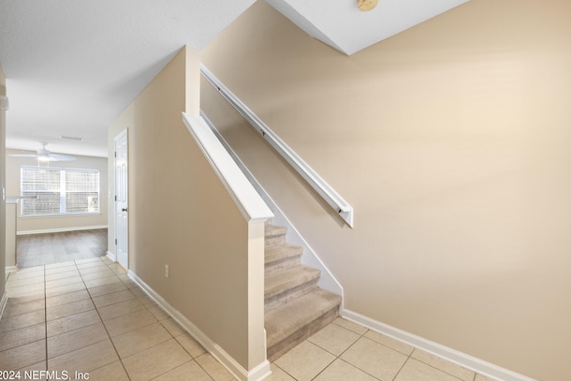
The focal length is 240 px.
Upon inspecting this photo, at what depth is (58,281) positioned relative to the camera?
3089mm

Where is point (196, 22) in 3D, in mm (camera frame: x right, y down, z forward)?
(-654, -1225, 1783)

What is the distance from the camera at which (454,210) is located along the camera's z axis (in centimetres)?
162

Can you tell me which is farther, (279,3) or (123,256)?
(123,256)

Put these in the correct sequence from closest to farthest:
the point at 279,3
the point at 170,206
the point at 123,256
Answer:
the point at 279,3 → the point at 170,206 → the point at 123,256

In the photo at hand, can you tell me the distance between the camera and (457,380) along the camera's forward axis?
4.78 ft

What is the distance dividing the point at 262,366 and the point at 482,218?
1657 millimetres

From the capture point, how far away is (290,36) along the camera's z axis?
8.87ft

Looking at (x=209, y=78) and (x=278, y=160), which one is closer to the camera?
(x=278, y=160)

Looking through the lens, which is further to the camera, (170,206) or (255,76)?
(255,76)

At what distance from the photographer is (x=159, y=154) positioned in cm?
244

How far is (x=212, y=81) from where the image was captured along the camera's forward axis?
152 inches

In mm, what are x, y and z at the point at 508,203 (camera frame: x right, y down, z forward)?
(1333, 79, 1434)

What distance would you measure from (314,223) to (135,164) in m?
2.39

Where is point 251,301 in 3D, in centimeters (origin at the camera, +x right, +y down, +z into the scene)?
(-20, 66, 142)

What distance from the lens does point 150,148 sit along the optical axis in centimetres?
266

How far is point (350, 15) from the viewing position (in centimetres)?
168

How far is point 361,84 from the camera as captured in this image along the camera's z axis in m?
2.05

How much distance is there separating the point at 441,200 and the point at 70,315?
3305 millimetres

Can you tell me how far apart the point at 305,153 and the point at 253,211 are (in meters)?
1.26

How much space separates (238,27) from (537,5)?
335cm

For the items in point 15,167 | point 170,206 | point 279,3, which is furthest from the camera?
point 15,167

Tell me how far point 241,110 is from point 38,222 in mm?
7570
